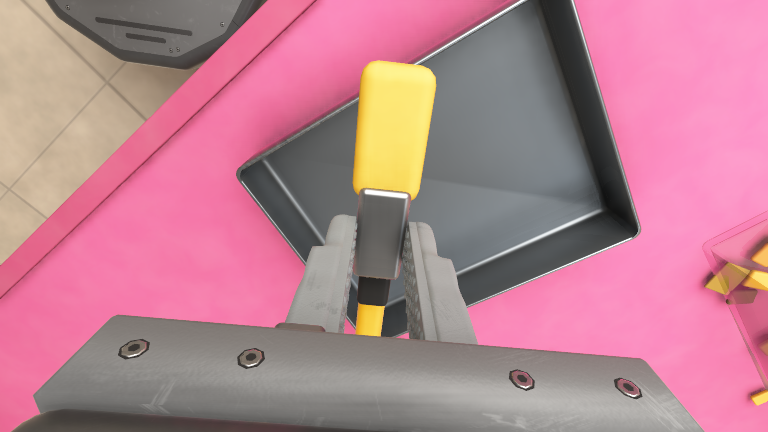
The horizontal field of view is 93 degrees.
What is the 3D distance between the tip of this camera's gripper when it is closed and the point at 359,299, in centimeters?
4.0

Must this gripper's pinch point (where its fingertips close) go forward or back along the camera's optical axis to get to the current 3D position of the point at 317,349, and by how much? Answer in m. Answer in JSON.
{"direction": "back", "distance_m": 0.093}

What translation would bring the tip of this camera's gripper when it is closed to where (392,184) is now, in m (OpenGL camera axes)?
(0.005, 0.023, 0.012)

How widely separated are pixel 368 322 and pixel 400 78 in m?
0.122

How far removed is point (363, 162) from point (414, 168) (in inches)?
0.82

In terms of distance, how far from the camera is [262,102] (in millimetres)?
354

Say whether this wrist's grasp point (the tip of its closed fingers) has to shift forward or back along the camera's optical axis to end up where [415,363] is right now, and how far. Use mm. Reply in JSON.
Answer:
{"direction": "back", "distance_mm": 94}

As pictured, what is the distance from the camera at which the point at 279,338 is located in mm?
72

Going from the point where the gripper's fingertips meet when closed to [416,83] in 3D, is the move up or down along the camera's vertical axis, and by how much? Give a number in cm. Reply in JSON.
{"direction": "up", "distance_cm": 5.8}

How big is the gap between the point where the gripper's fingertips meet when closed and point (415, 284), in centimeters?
4.7

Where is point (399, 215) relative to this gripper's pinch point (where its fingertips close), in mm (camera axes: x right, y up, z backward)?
(8, 10, 8)

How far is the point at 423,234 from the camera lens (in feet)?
0.485

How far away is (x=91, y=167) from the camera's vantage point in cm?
117.7

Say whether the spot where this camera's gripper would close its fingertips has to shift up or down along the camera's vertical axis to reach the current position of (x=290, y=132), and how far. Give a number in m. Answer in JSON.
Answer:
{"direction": "up", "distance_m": 0.088}

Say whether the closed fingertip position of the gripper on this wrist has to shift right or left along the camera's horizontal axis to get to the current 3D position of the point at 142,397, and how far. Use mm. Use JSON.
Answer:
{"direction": "left", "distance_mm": 36}

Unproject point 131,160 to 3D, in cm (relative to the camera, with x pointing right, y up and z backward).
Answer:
(-25.8, 5.7, -37.5)

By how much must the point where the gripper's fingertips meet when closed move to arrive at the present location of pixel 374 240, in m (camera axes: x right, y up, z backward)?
(-0.002, -0.001, 0.002)

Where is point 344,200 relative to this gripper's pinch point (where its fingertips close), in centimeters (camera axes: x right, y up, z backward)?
(-4.1, 2.7, -23.1)

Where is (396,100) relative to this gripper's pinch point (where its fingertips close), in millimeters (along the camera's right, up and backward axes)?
(6, 53, 26)
